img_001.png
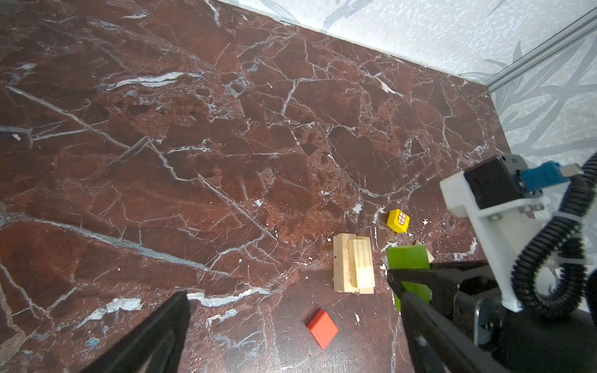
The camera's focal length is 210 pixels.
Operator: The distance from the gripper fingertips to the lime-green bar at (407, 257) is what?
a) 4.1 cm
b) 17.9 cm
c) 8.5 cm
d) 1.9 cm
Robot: b
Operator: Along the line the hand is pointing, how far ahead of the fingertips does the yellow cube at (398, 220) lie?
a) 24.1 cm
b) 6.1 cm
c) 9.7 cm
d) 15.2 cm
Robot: a
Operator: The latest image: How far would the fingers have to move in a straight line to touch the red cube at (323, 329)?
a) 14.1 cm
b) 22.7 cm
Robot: b
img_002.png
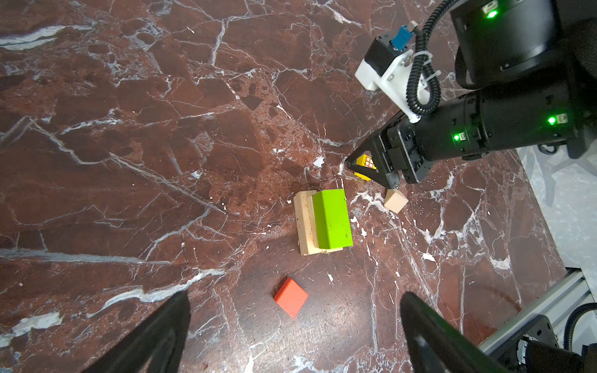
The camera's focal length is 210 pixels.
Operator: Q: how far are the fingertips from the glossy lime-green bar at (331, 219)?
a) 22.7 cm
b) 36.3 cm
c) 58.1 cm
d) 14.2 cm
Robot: d
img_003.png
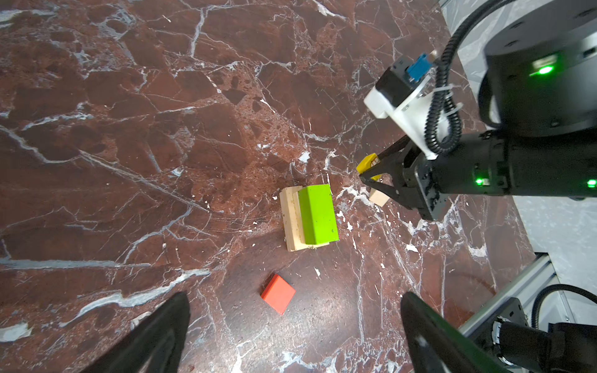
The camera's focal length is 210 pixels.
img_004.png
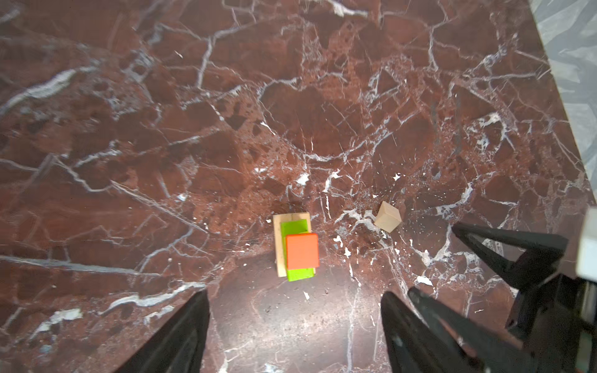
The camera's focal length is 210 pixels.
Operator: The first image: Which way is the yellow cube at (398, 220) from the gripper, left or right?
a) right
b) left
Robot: a
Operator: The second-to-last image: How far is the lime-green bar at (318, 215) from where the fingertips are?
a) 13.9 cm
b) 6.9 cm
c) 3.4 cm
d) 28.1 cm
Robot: a
